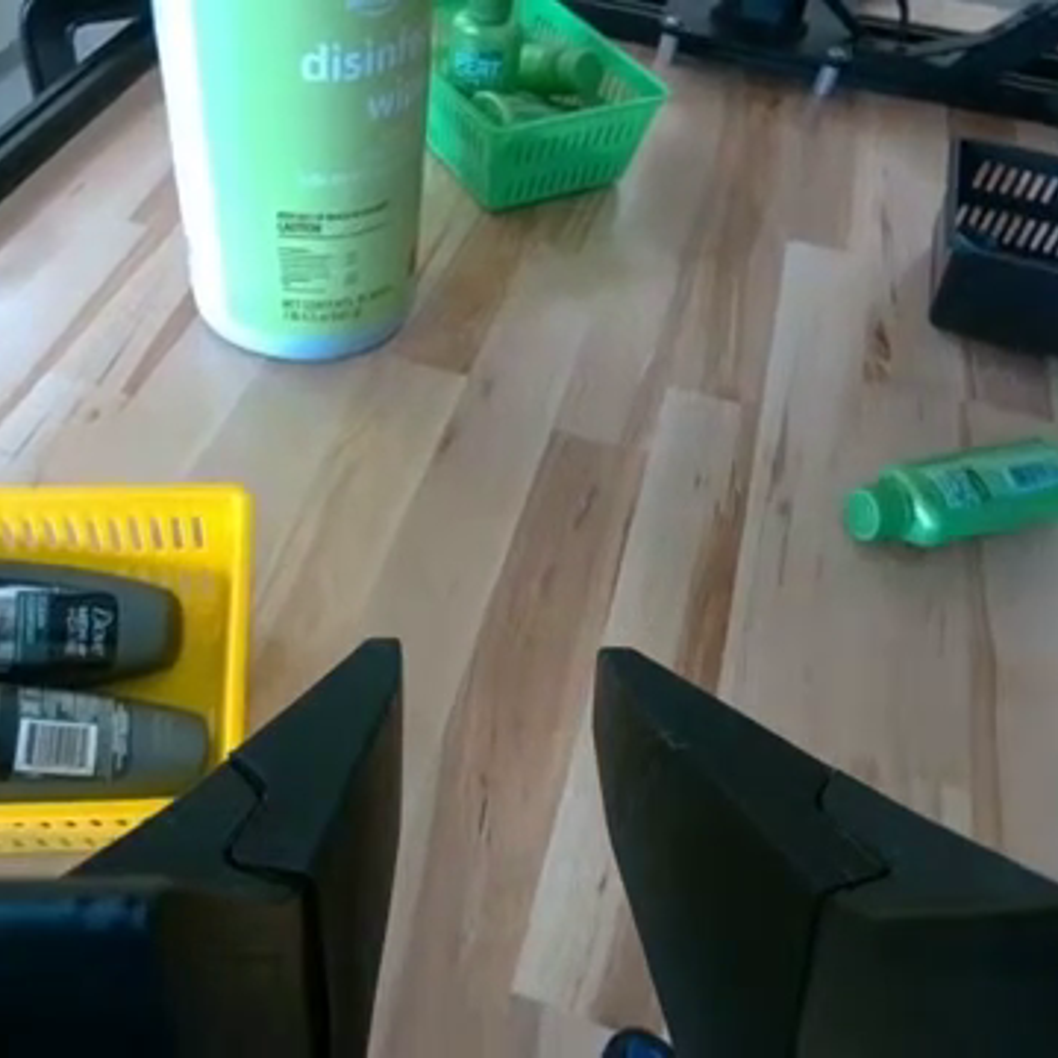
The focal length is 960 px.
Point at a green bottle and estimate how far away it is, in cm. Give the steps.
Pixel: (985, 489)
Opposite edges: (957, 452), (973, 536)
Span in pixels = sqrt((973 - 957)^2 + (536 - 452)^2) = 86 px
Actual span ≈ 3.4 cm
Distance from the camera = focal length * actual span / span in pixels = 960 * 3.4 / 86 = 38.0 cm
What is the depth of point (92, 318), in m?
0.455
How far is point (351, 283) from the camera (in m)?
0.410
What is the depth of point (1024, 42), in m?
0.603
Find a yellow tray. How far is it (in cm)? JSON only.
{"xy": [157, 533], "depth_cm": 32.2}
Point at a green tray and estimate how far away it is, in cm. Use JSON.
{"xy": [542, 160], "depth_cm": 50.8}
